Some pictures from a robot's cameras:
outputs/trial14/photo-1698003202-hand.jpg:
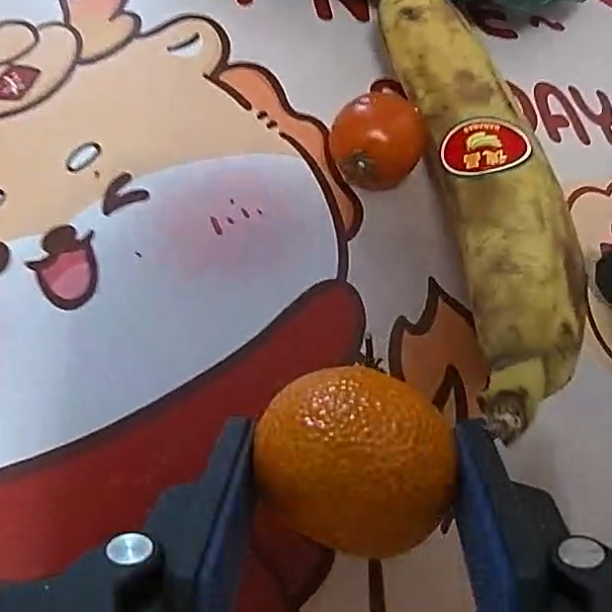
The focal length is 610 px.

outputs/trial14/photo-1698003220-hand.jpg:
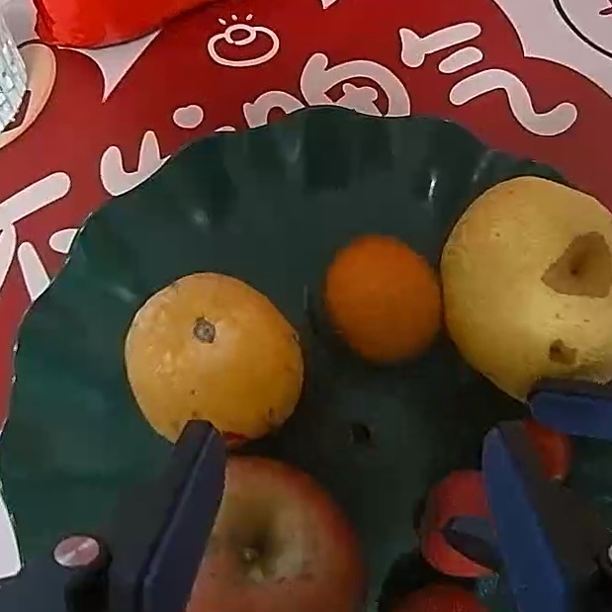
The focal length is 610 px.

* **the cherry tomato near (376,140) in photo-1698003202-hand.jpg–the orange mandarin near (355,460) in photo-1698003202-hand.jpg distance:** 4.0 inches.
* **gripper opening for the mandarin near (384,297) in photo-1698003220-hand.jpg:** 1.4 inches.
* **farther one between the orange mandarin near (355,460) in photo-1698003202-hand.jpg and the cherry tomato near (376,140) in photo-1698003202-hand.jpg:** The cherry tomato.
